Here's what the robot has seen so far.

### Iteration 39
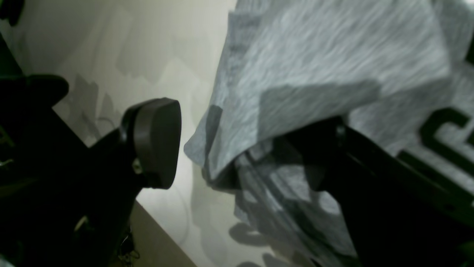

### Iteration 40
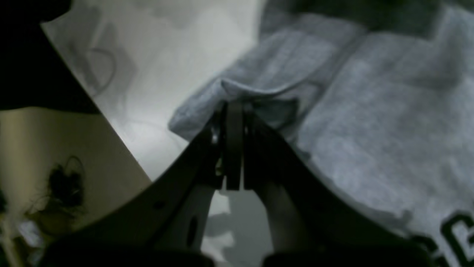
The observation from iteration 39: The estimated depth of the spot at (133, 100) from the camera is 28 cm.
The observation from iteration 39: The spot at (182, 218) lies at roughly 27 cm from the camera.
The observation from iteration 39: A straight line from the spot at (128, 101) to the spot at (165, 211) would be 16 cm long.
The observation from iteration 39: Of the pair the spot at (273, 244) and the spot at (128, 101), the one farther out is the spot at (128, 101).
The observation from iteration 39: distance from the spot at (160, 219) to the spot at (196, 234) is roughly 7 cm
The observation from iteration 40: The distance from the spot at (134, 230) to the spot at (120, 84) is 26 cm.
